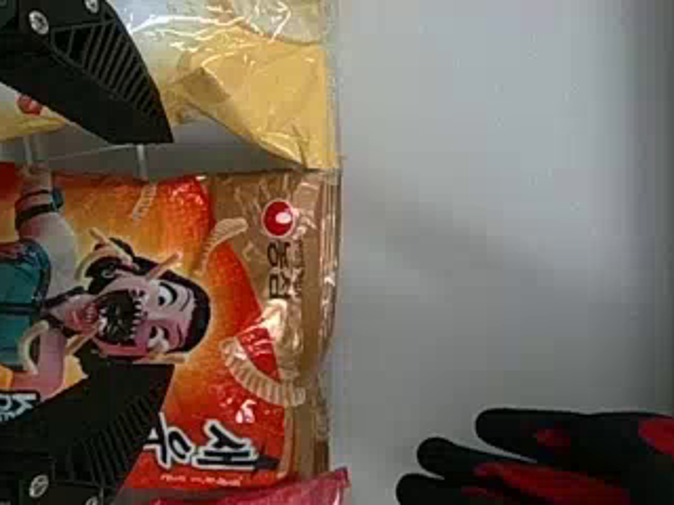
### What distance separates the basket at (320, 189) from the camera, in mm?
no basket in view

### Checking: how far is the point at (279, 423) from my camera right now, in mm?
210 mm

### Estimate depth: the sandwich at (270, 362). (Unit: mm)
no sandwich in this image

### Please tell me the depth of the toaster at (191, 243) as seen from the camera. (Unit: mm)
not found

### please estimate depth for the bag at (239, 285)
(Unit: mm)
198 mm

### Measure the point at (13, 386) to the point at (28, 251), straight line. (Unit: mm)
59 mm

